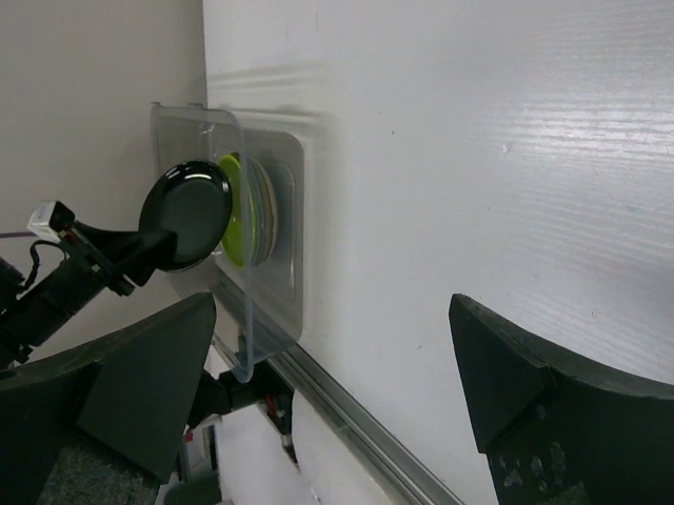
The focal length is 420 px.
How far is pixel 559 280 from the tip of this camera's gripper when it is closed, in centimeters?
15.6

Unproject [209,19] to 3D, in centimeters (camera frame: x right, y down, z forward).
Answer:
(-22.2, -37.1, 66.0)

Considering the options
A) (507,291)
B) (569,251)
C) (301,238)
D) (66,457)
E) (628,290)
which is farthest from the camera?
(301,238)

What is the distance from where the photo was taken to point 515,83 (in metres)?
0.243

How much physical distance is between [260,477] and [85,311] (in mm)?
451

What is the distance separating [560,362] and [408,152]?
262 mm

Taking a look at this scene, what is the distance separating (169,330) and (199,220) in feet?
1.447

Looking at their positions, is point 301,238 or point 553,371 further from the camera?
point 301,238

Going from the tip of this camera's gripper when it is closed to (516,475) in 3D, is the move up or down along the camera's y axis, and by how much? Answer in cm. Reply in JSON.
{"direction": "down", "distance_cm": 3.1}

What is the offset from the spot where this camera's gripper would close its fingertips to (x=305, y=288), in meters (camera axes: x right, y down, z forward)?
(-0.044, 0.029, 0.358)

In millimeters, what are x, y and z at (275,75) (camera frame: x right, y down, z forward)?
(-86, -210, 495)

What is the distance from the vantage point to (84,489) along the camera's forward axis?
78mm

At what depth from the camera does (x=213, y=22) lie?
2.115ft

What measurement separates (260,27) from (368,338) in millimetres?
400

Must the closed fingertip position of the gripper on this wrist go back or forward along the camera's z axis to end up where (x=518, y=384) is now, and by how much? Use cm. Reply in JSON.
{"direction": "back", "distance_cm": 6.0}

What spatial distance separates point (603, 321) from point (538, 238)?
5.7 cm

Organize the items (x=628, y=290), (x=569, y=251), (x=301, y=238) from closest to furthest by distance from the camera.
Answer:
(x=628, y=290), (x=569, y=251), (x=301, y=238)

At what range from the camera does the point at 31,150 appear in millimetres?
652

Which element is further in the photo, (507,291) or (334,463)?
(334,463)

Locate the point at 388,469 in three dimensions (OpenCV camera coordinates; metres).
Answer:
(0.043, 0.227, 0.423)

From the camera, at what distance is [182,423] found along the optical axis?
120 mm

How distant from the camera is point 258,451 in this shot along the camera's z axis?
0.761m

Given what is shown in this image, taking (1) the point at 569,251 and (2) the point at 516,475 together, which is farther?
(1) the point at 569,251

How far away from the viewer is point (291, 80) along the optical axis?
465 mm

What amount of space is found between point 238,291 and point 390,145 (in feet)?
1.528

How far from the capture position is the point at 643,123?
0.630ft

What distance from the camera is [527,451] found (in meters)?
0.085
